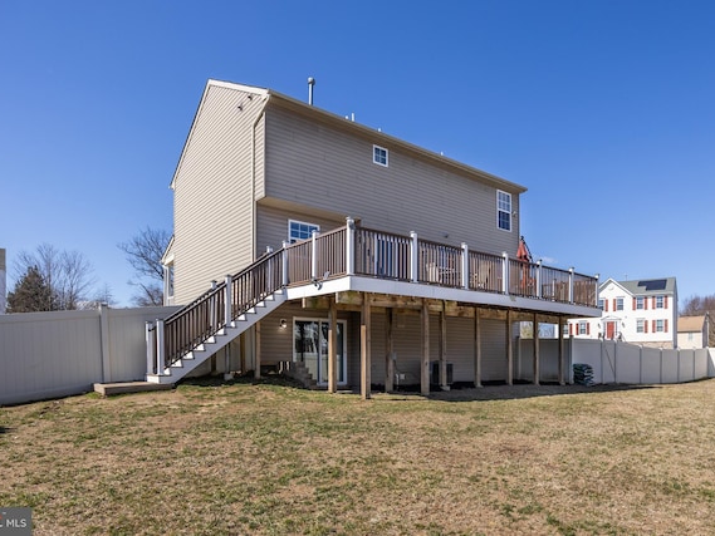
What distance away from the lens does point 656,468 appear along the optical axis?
5.71 metres

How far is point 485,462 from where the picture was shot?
568cm

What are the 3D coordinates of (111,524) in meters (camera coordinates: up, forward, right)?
(-2.09, 3.73, -2.01)

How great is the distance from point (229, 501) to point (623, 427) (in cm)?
697

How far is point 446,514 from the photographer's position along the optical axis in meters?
4.16

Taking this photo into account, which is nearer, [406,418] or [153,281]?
[406,418]

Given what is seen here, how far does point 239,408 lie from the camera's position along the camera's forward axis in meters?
8.43

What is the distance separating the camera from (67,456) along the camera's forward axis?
545 cm

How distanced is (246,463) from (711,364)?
2980cm

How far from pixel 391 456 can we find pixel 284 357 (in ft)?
24.2

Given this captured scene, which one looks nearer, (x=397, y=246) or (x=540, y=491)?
(x=540, y=491)

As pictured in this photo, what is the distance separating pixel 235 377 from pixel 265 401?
2.63 metres

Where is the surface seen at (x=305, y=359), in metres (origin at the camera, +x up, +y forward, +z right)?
(-2.62, 13.15, -1.48)

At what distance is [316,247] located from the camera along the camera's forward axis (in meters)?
10.5

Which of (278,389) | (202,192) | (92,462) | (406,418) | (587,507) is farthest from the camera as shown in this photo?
(202,192)

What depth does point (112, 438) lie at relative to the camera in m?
6.25

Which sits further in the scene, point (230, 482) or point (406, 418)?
point (406, 418)

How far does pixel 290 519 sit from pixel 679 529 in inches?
131

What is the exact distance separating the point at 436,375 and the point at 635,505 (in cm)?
1033

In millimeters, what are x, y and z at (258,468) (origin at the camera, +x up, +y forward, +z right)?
(-2255, 5155, -1115)

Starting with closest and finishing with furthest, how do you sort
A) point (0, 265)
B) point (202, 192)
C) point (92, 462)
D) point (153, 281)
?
point (92, 462)
point (202, 192)
point (0, 265)
point (153, 281)

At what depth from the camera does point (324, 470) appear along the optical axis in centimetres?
518

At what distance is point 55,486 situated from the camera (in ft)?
14.7
